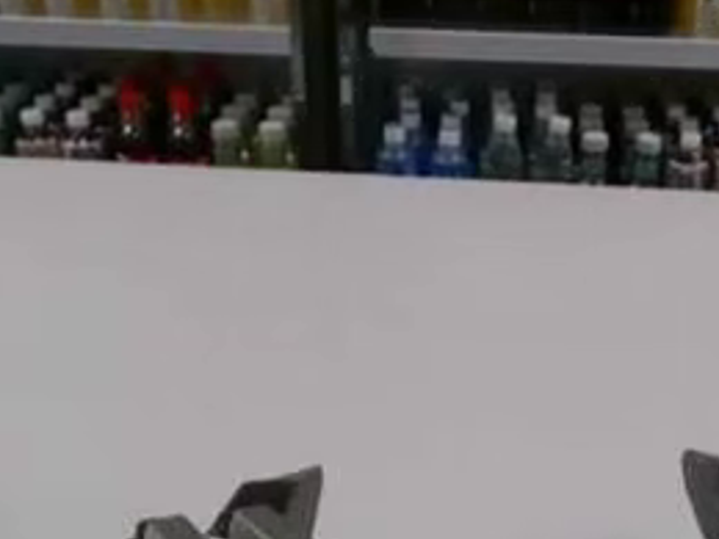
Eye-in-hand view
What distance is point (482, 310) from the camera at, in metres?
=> About 0.467m
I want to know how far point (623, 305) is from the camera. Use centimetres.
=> About 46.8cm
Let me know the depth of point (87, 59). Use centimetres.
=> About 164.7cm
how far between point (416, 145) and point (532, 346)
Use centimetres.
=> About 102.6cm
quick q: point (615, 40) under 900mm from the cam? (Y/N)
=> N
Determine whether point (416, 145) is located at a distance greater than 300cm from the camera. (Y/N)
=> N
